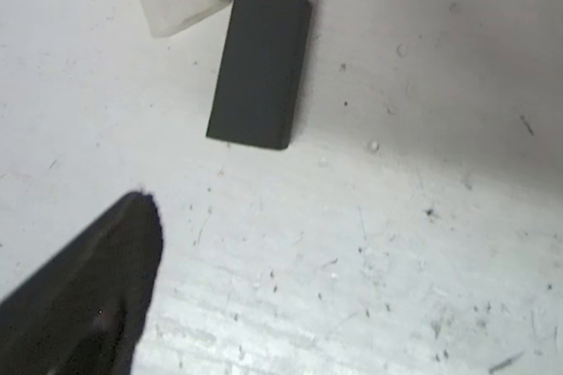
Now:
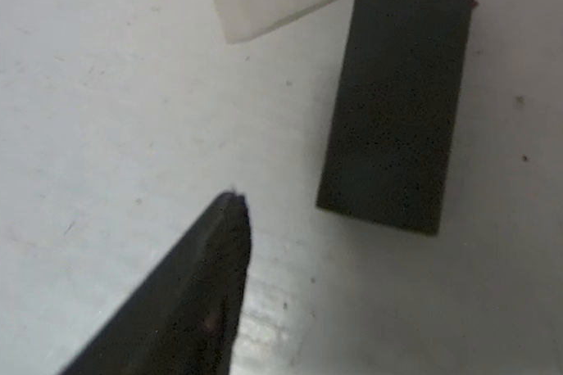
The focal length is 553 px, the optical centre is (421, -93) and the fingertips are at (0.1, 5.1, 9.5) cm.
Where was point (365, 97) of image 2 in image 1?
[238, 70]
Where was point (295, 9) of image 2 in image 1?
[194, 13]
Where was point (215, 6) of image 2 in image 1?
[144, 14]
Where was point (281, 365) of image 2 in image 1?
[188, 246]
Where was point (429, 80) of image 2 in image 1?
[277, 53]
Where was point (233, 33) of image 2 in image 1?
[156, 32]
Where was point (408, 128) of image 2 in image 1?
[263, 84]
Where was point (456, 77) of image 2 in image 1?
[300, 53]
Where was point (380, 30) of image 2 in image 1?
[248, 25]
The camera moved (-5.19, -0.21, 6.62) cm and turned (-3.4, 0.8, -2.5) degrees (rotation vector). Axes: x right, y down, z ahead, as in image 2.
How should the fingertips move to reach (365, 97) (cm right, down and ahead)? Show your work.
Match in image 1: (238, 70)
Lens distortion: small
With the camera's turn undone = (238, 70) rotated by (3.4, -0.8, 2.5) degrees = (226, 27)
Shift in x = 226 − 365 = -139 px
Pixels from centre = 226 − 421 = -195 px
Depth = (focal length × move right − pixels from centre × move ahead) ÷ shift = (553 × (-5.19) − (-195) × 6.62) ÷ (-139) = (-2870.07 − (-1290.9)) ÷ (-139) = -1579.17 ÷ (-139) = 11.4 cm
Right of the camera ≈ -1.1 cm
Down from the camera ≈ 3.7 cm
Offset = (right, down, depth) − fingertips = (-1.1, 3.7, 11.4) − (0.1, 5.1, 9.5) = (-1.2, -1.4, 1.9) cm
Is that point where the fingertips would close? no
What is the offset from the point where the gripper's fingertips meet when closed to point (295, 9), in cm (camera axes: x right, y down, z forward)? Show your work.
Match in image 1: (194, 13)
Lens distortion: small
With the camera's turn undone = (194, 13) rotated by (3.4, -0.8, 2.5) degrees = (183, -30)
Shift in x = 183 − 295 = -112 px
Pixels from centre = 183 − 421 = -238 px
Depth = (focal length × move right − pixels from centre × move ahead) ÷ shift = (553 × (-5.19) − (-238) × 6.62) ÷ (-112) = (-2870.07 − (-1575.56)) ÷ (-112) = -1294.51 ÷ (-112) = 11.6 cm
Right of the camera = (x − centre x) × depth ÷ focal length = (295 − 421) × 11.6 ÷ 553 = -2.6 cm
Down from the camera = (y − centre y) × depth ÷ focal length = (9 − (-93)) × 11.6 ÷ 553 = 2.1 cm
Offset = (right, down, depth) − fingertips = (-2.6, 2.1, 11.6) − (0.1, 5.1, 9.5) = (-2.7, -3.0, 2.1) cm
Is that point where the fingertips would close? no
